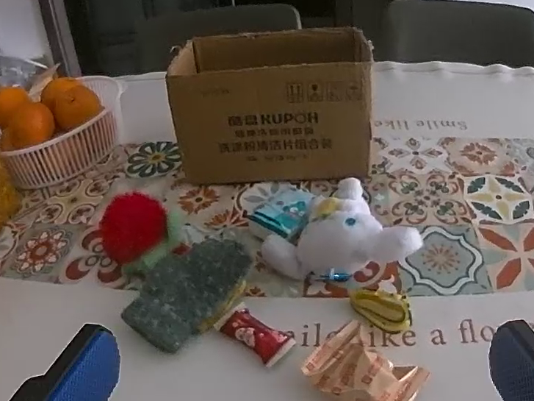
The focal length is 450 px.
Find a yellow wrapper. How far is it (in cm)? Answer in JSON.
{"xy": [381, 307], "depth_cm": 39.6}
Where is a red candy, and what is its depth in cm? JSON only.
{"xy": [258, 337], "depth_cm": 36.9}
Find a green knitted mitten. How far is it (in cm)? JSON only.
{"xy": [190, 291], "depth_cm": 40.5}
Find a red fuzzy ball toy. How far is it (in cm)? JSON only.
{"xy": [133, 227], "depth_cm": 43.5}
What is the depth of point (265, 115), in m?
0.511
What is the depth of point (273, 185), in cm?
57.1
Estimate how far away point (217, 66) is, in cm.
62.0
